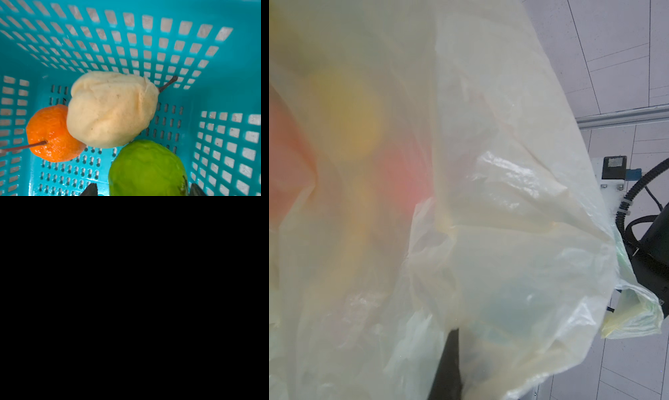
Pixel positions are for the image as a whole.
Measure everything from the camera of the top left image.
Is the pale yellow pear seen at [109, 111] left or right of the gripper, and by how much? Answer in a sentence.
Answer:
My estimate is 2.5 centimeters to the left.
Is the green fruit seen at [147, 182] left or right of the gripper, and by how much? Answer in a sentence.
Answer:
My estimate is 0.3 centimeters to the right.
Is the orange fruit seen at [54, 134] left or right of the gripper, and by how much? Answer in a sentence.
Answer:
My estimate is 8.2 centimeters to the left.
vertical offset of the green fruit seen at [147, 182] from the tool axis in the gripper's frame? Tell me briefly.
Answer:
Roughly 0.9 centimeters up.
How far should the end effector advance along its axis to be level with the pale yellow pear seen at [109, 111]? Tell me briefly.
Answer:
2.7 centimeters.
Going 2 centimeters along the direction the fingers point: short of the orange fruit seen at [54, 134] still? (yes/no)
Answer:
yes
